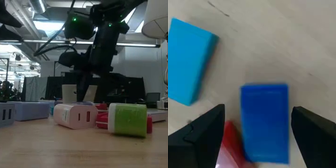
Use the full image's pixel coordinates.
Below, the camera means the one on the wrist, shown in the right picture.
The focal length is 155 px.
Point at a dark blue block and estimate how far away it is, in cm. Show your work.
Position in the image: (264, 123)
Opposite edges: (264, 84), (265, 162)
Apparent size = √((265 − 264)² + (162 − 84)²) = 78 px
Real size ≈ 5.6 cm
Distance from the camera = focal length × real size ÷ apparent size = 155 × 5.6 ÷ 78 = 11.1 cm
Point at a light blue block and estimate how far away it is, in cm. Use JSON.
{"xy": [184, 62], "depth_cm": 11.2}
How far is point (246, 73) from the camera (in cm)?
12.2
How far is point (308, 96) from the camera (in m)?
0.115
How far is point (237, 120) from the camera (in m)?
0.129
